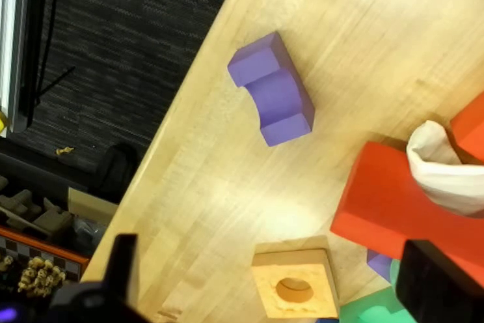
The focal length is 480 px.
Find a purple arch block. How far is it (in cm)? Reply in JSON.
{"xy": [276, 91], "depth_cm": 38.0}
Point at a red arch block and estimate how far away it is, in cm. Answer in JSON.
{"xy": [463, 237], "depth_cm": 34.9}
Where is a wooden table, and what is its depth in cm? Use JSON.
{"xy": [209, 196], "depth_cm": 48.9}
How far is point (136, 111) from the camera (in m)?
1.596
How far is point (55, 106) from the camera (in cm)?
167.5
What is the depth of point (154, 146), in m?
0.474
